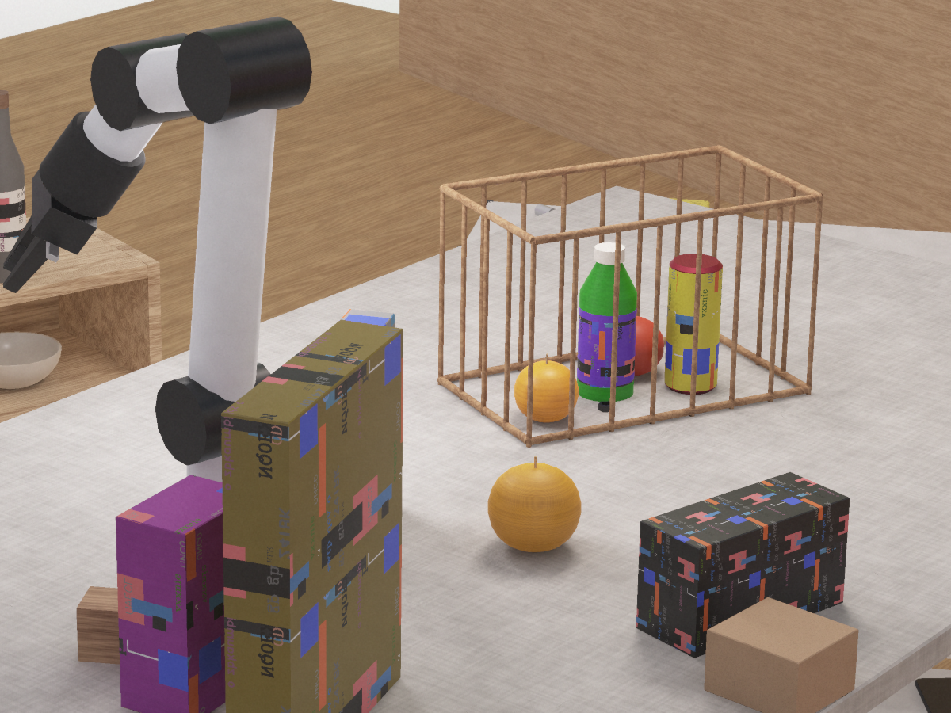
### How far into the scene is the box at column 740, row 558, counting from the camera?
235 cm

### Distance from camera: which is greater, the can at column 685, row 323 or pixel column 820, row 677?
The can at column 685, row 323

### What depth does the camera see the bottle at column 601, row 329 at?
286 cm

